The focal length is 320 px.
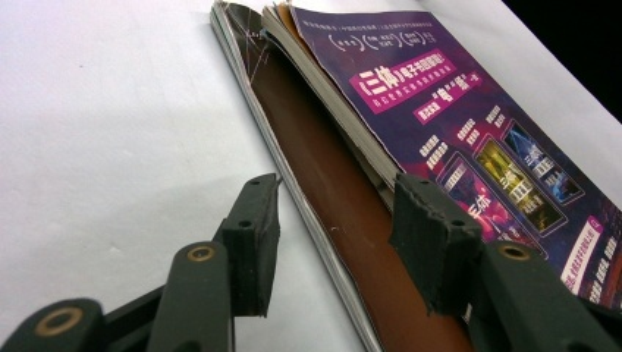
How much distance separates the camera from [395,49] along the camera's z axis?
222 millimetres

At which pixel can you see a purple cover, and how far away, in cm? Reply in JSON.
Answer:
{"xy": [456, 123], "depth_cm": 20.3}

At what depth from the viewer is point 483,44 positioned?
36.7 centimetres

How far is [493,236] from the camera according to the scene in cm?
15.7

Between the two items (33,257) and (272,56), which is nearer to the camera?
(33,257)

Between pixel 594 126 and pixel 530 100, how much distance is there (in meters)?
0.12

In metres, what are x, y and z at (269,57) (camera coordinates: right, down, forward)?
(-0.024, -0.067, 0.181)

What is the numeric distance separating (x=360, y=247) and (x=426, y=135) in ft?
0.26

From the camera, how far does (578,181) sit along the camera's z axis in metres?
0.23

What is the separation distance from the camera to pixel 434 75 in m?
0.23

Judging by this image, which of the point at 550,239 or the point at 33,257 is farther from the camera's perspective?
the point at 550,239

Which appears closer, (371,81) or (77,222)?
(77,222)

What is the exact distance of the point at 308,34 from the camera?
175 millimetres

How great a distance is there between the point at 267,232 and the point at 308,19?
150mm

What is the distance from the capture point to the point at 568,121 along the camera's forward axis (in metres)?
0.35

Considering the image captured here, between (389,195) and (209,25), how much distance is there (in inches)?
5.54

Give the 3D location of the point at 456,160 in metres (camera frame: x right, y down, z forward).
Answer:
(0.083, -0.009, 0.179)

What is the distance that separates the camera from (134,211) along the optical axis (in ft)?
0.37
